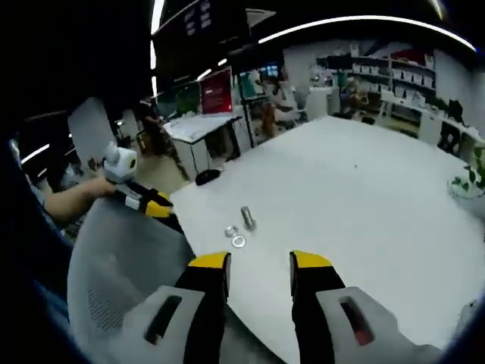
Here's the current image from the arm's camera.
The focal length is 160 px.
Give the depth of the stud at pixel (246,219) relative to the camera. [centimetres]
around 38.8 centimetres
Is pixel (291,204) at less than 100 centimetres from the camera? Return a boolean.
true
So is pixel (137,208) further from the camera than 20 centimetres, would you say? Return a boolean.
true
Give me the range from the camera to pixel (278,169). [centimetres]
around 61.5 centimetres
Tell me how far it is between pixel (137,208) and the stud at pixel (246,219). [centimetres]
around 25.8 centimetres
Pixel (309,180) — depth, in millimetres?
around 517 millimetres
